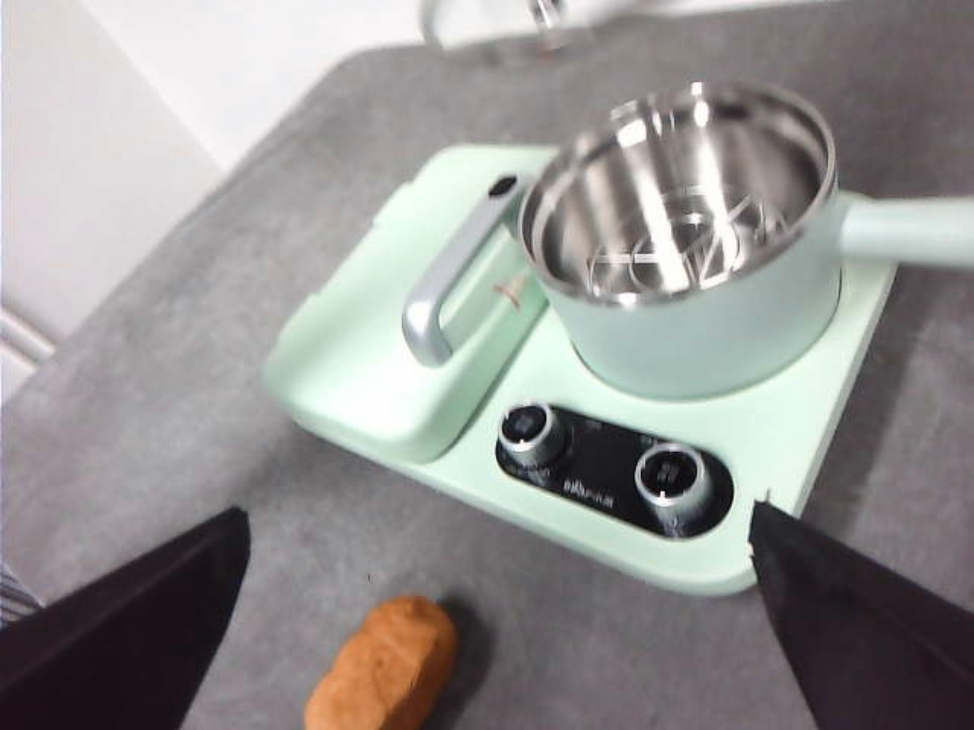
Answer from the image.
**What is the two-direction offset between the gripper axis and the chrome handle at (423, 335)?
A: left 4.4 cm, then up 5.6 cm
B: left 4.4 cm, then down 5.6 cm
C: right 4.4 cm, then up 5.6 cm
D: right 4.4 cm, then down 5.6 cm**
B

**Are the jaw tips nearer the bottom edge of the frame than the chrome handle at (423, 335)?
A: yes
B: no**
A

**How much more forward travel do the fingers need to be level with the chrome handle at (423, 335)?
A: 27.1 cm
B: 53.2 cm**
A

